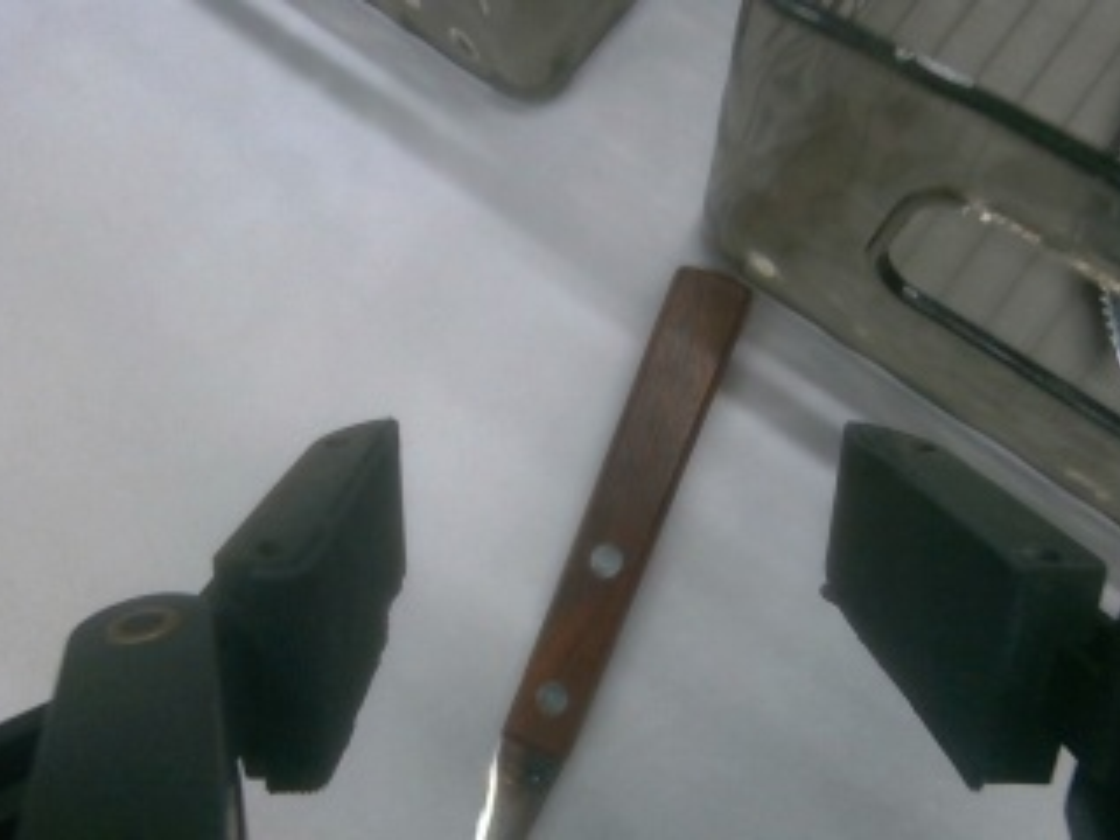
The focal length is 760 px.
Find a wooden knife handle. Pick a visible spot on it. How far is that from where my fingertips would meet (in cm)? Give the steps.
Where the fingertips would meet: pixel (609, 466), depth ≈ 11.2 cm
Wooden knife handle: pixel (705, 302), depth ≈ 15.1 cm
Forward = object depth − fingertip depth = 15.1 − 11.2 = 3.9 cm
Right of the fingertips ≈ 2.2 cm
Down from the fingertips ≈ -3.0 cm
Distance = √(forward² + right² + down²) = √(3.9² + 2.2² + (-3.0)²) = 5.4 cm
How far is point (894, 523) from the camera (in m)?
0.085
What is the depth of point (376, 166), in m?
0.174
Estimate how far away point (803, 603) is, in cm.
14.8
